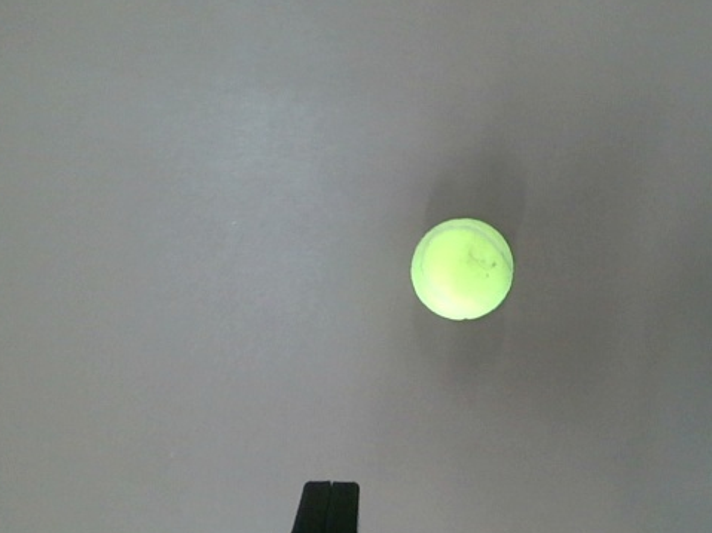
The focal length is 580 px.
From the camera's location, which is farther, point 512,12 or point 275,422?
point 275,422

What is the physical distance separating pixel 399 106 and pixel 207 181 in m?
0.141

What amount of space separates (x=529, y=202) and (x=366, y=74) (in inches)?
5.57

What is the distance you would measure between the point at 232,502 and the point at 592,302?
1.005 feet

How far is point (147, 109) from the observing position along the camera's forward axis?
1.303 feet

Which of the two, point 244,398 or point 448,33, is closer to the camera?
point 448,33

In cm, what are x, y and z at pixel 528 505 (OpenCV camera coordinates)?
(13.1, 18.2, 42.5)

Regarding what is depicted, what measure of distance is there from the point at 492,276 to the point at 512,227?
0.065m

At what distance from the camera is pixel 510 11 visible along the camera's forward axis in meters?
0.385

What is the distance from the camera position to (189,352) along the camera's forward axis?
41.9 cm

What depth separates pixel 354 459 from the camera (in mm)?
424

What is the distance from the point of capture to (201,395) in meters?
0.423

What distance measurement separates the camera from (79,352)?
1.378 feet

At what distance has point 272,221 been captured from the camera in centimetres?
40.6

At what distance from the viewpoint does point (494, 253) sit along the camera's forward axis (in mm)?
354

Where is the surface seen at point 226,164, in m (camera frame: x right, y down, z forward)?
(-0.089, -0.070, 0.402)

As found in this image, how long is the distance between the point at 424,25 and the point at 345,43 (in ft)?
0.175

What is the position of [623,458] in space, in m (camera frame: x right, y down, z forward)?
(0.200, 0.144, 0.419)

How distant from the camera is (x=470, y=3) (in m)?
0.386

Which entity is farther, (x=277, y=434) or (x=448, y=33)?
(x=277, y=434)

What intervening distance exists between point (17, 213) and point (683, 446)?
20.05 inches
